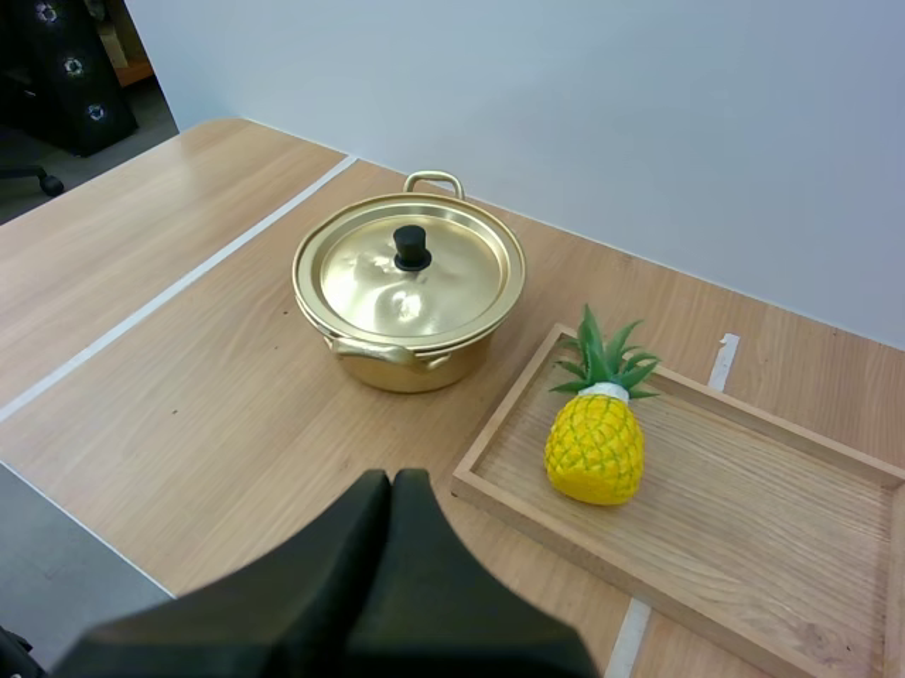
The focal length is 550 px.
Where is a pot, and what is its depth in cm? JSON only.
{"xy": [406, 281], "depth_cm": 38.6}
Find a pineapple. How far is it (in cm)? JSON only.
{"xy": [596, 444], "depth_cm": 31.5}
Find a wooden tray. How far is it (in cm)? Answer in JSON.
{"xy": [758, 533], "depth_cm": 34.0}
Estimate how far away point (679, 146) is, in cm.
44.5
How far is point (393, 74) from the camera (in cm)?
54.3
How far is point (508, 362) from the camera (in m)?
0.440
